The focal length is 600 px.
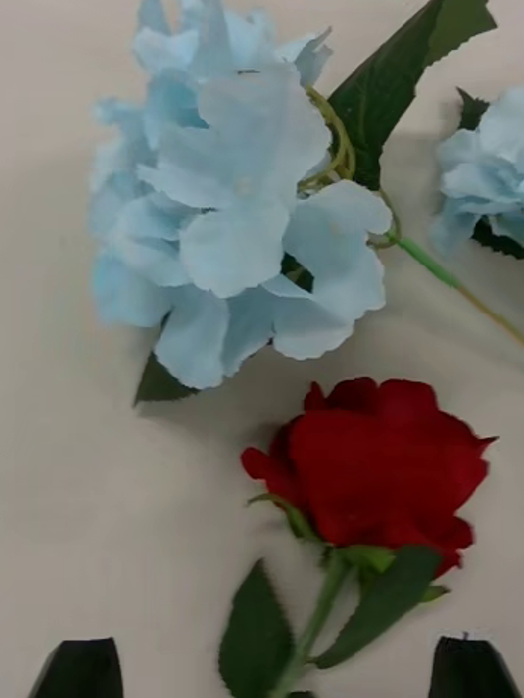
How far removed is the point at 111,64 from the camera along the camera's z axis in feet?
0.922

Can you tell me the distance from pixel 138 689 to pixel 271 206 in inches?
7.39

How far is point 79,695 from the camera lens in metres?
0.101

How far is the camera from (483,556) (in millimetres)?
262

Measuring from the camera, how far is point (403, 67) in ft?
0.722

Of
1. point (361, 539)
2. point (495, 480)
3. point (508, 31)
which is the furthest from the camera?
point (508, 31)

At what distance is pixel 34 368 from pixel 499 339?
21.4 centimetres

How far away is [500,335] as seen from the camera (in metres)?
0.288

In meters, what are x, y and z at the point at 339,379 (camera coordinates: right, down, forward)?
(0.035, 0.014, 0.267)

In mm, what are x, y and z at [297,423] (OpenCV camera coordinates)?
(13, 27, 213)

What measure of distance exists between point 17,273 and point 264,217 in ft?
0.459

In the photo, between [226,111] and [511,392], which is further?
[511,392]

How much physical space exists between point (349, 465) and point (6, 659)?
146 millimetres

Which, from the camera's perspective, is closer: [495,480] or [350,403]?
[350,403]

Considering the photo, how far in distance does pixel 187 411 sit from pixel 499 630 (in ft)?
0.552

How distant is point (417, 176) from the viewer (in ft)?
0.983

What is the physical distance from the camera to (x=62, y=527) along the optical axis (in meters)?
0.232

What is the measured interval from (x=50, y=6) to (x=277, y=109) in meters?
0.195

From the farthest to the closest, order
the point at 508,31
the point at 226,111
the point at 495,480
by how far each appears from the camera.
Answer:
the point at 508,31 → the point at 495,480 → the point at 226,111

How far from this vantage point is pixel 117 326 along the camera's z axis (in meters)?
0.254

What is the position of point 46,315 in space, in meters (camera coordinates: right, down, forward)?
(-0.090, -0.014, 0.249)

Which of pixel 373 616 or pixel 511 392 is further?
pixel 511 392

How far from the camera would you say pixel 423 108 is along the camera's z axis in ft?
1.016
